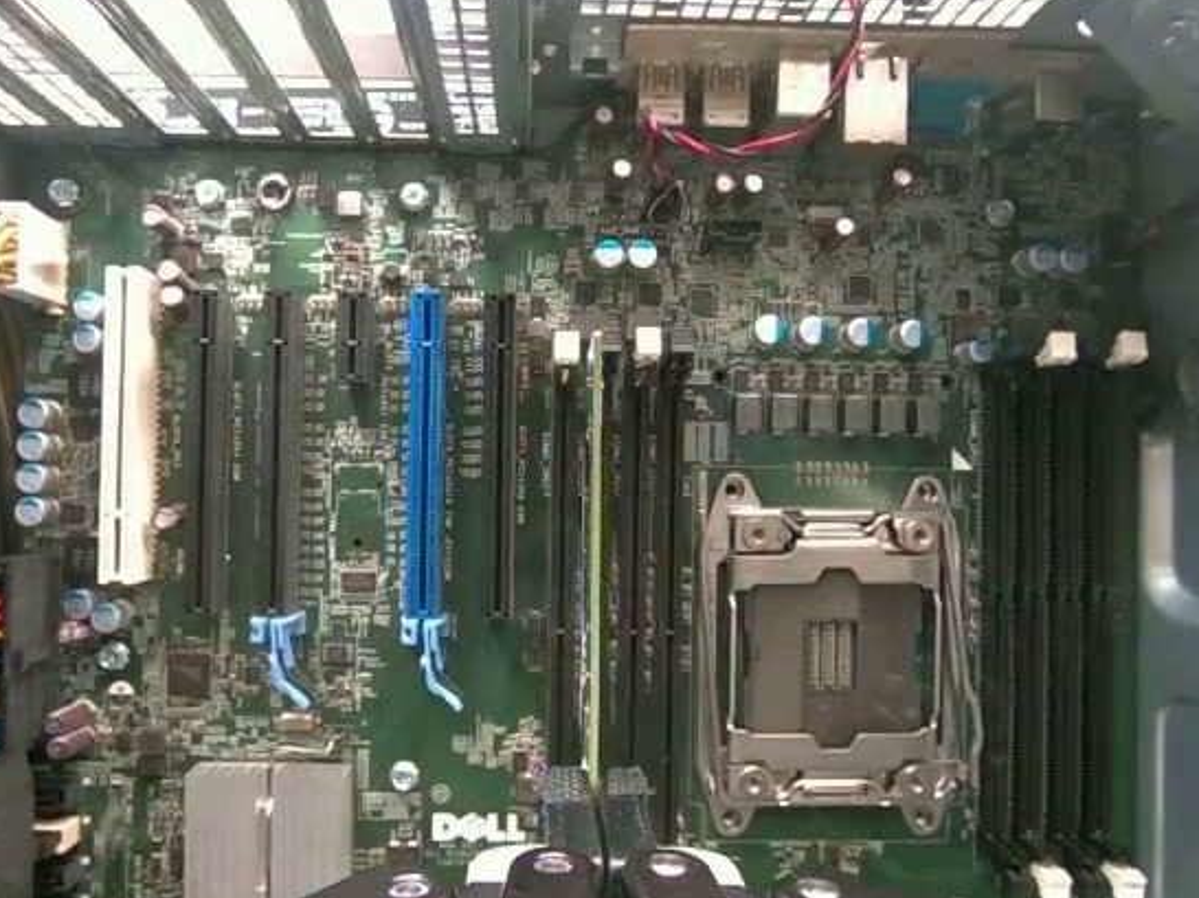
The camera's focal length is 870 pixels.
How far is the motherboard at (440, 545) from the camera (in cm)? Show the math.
Actual span: about 32.0 cm
Edge pixels: (38, 545), (1129, 545)
Apparent span = 1129 - 38 = 1091 px
Distance from the camera = focal length * actual span / apparent span = 870 * 32.0 / 1091 = 25.5 cm
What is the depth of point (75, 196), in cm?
24.8
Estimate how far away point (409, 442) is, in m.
0.242
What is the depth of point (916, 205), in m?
0.255
